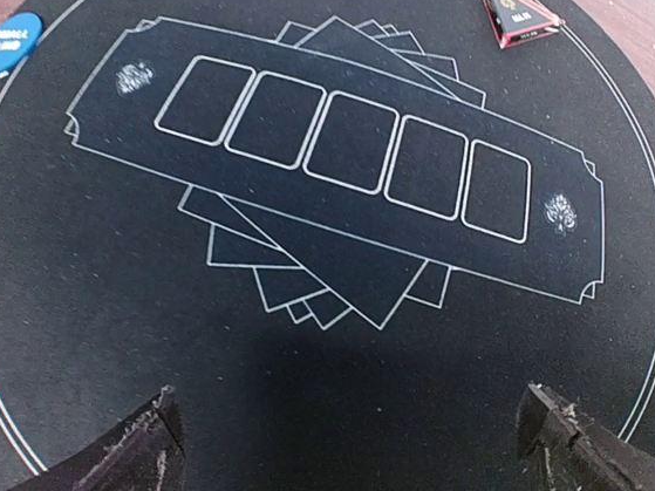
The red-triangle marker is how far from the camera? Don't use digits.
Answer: two hundred twenty millimetres
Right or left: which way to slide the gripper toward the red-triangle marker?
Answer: right
